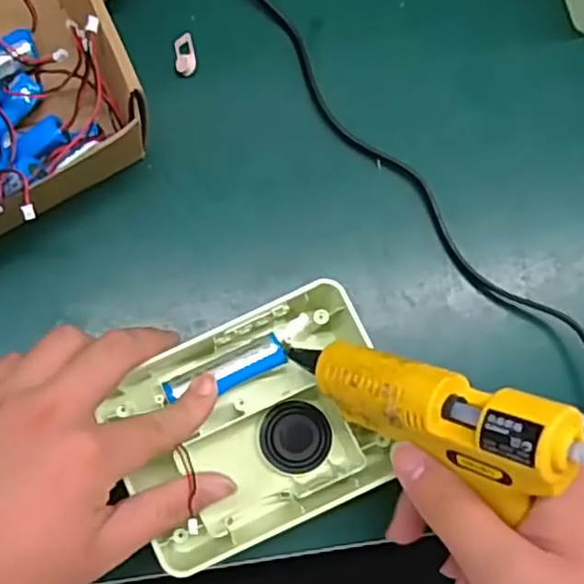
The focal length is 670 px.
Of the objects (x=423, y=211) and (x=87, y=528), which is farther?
(x=423, y=211)

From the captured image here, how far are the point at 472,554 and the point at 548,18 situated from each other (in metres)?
0.33

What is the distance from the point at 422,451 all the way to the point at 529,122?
23.0 centimetres

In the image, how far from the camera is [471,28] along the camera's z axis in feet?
1.47

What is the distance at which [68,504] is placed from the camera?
260mm

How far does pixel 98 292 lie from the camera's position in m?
0.39

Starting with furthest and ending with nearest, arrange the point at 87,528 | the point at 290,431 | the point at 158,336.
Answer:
1. the point at 290,431
2. the point at 158,336
3. the point at 87,528

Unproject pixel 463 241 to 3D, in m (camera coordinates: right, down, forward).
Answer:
(0.095, -0.028, 0.415)

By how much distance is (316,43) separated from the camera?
0.42 m

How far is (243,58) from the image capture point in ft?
1.36

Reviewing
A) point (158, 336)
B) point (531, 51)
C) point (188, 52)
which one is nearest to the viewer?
point (158, 336)

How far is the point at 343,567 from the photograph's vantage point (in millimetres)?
450

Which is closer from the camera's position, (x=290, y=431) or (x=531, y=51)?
(x=290, y=431)

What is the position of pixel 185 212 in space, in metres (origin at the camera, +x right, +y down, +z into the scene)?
(-0.064, -0.046, 0.394)

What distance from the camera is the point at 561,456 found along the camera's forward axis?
26.0cm

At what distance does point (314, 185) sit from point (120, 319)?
5.46 inches

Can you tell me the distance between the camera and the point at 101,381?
11.51 inches

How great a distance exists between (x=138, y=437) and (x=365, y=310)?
0.16 meters

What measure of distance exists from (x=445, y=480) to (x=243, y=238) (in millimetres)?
177

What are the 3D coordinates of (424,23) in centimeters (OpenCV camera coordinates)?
(7.6, -16.1, 44.3)

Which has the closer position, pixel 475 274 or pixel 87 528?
pixel 87 528

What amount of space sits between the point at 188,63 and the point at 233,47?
0.096 feet

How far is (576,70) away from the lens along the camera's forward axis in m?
0.45
